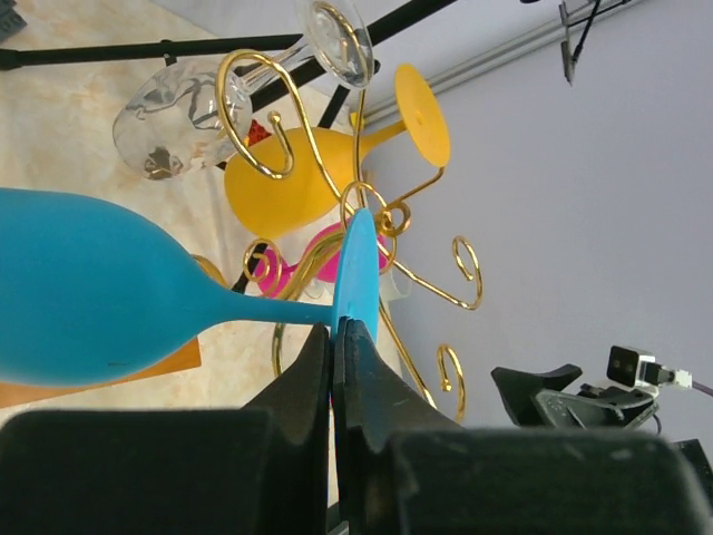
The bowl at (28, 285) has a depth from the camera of 115 millimetres.
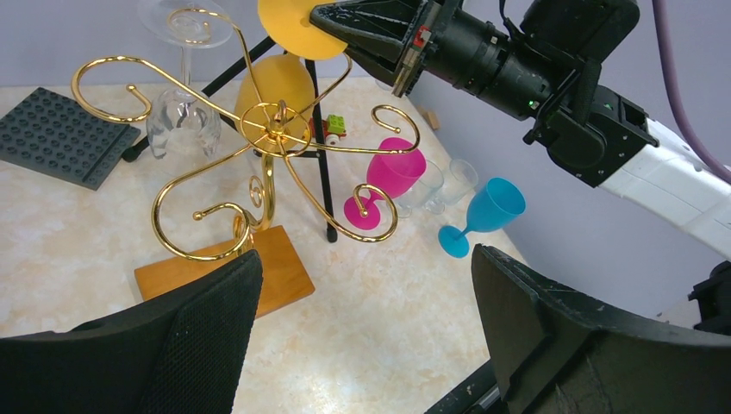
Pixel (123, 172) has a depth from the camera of 558 millimetres.
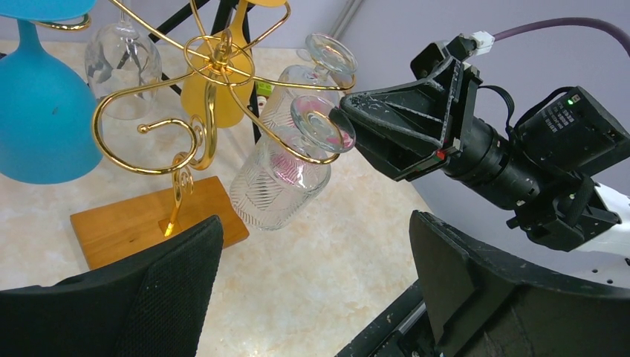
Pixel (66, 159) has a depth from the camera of 246 millimetres.
